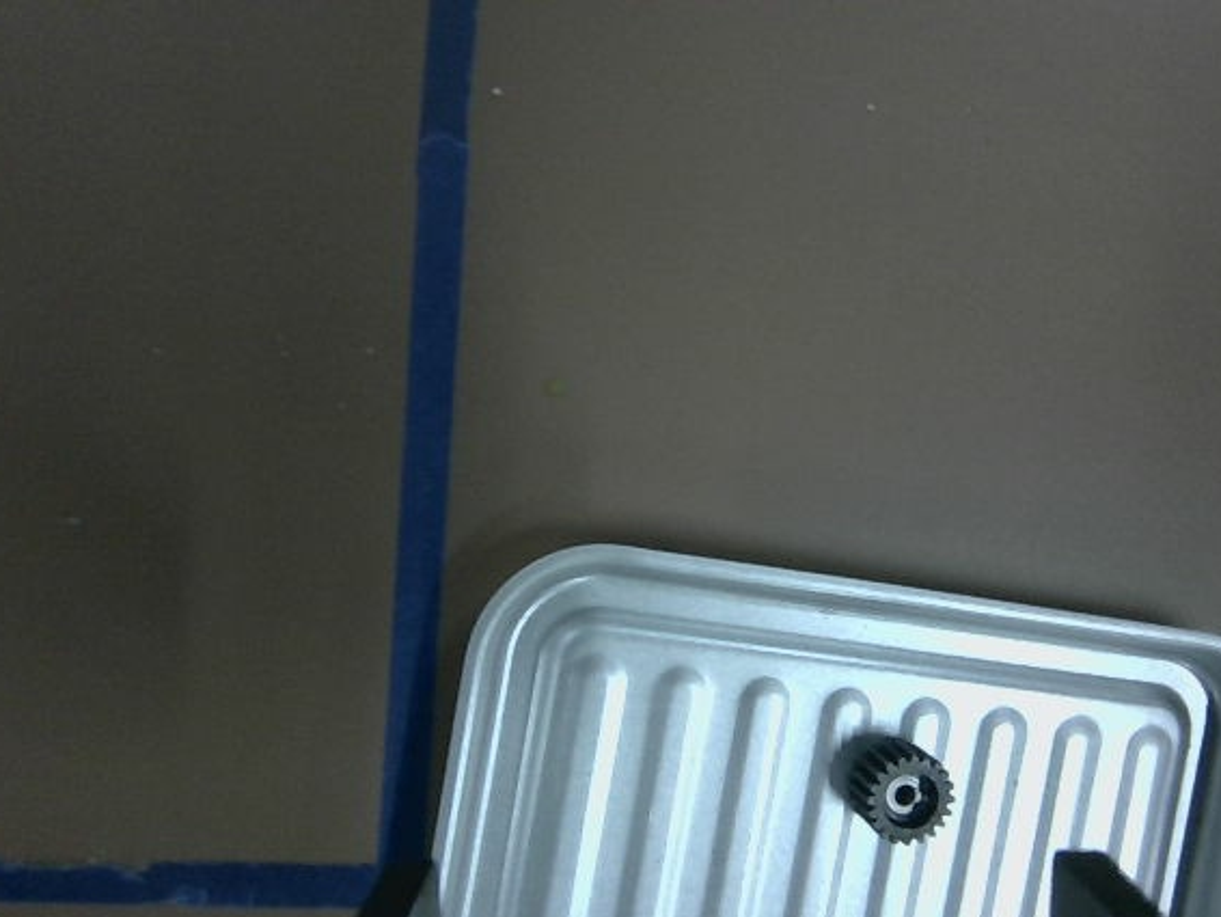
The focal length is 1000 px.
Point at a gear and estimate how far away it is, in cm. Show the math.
Pixel: (898, 782)
Edge pixels: (861, 751), (937, 828)
Size in pixels = √((937 - 861)² + (828 - 751)²) = 108 px
Real size ≈ 2.3 cm
Depth = focal length · real size / size in pixels = 1000 · 2.3 / 108 = 21.3 cm
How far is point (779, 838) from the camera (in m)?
0.23
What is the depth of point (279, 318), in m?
0.21
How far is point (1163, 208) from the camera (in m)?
0.24
